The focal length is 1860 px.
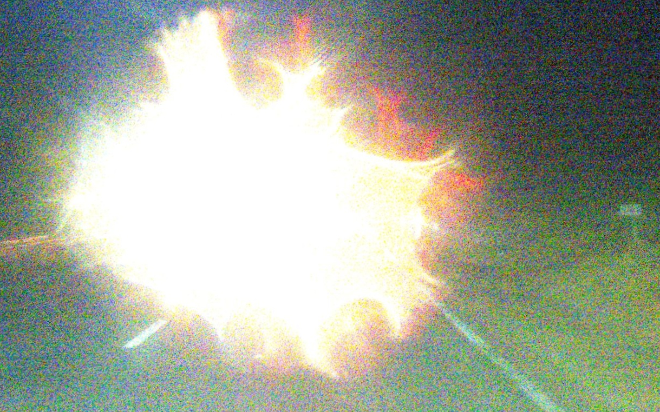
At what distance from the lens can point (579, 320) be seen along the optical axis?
2113 centimetres

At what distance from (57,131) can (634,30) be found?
1049 inches

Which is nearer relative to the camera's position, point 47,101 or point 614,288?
point 614,288

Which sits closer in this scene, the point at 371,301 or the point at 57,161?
the point at 371,301

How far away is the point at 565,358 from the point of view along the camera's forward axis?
16.2m

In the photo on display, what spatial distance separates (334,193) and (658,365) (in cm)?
1919

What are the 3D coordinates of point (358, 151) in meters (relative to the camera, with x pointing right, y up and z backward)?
(0.53, 1.01, -34.55)

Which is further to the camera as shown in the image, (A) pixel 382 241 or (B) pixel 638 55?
(B) pixel 638 55

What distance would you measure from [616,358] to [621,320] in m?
2.95

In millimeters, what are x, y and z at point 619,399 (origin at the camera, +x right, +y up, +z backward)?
(2007, -1333, -12854)

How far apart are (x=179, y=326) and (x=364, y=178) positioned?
13049mm

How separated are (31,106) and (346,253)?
92.2 ft

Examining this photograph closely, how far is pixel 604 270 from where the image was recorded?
26040 millimetres

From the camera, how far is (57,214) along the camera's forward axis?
6087 cm

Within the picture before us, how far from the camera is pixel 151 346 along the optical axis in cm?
1921

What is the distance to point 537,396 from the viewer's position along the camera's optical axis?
14.7m

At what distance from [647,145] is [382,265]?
6998 mm

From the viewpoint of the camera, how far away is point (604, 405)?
13.2 m

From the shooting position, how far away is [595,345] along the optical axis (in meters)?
17.5

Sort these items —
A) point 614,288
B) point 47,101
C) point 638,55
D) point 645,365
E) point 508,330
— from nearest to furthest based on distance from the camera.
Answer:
point 645,365, point 508,330, point 614,288, point 638,55, point 47,101

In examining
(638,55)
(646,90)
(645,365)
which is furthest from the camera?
(638,55)

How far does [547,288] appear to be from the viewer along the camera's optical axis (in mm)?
26213

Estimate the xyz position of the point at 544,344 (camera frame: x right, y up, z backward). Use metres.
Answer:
(2.05, -1.31, -17.69)
